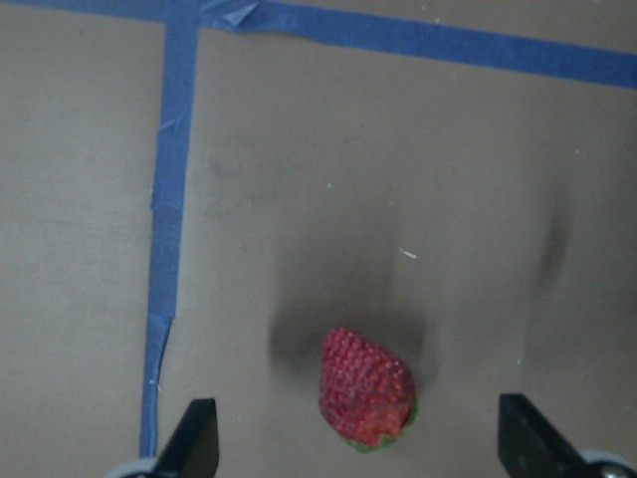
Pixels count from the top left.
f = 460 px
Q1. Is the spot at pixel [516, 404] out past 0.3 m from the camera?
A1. no

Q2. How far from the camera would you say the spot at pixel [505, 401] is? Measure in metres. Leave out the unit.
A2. 0.141

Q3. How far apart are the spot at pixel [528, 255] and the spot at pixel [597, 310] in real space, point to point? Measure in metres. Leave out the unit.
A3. 0.033

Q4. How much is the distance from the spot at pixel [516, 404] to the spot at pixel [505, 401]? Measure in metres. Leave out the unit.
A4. 0.006

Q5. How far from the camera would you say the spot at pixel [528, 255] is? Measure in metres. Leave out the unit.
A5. 0.157

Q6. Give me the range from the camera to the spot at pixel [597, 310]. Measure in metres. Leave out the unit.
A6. 0.161

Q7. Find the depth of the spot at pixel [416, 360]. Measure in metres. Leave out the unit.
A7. 0.168

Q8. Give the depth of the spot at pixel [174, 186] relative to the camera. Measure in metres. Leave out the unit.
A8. 0.154

